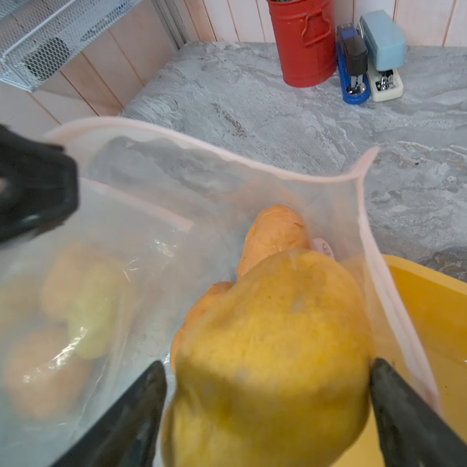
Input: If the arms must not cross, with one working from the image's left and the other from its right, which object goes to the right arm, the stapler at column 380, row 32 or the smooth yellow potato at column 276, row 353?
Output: the stapler
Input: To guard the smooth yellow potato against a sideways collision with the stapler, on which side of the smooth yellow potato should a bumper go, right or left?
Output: right
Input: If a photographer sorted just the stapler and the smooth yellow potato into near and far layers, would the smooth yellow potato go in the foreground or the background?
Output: the foreground
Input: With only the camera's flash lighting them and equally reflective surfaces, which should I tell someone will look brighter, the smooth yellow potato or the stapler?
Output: the smooth yellow potato
